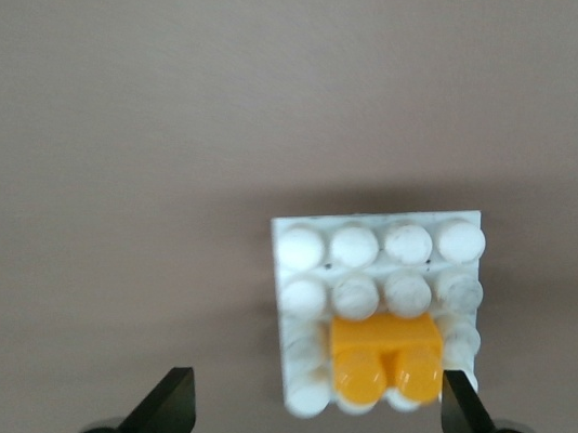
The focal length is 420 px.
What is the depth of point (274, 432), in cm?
29.4
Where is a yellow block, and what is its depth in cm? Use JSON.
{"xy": [382, 351], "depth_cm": 20.5}
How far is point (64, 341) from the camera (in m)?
0.270
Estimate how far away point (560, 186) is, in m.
0.263
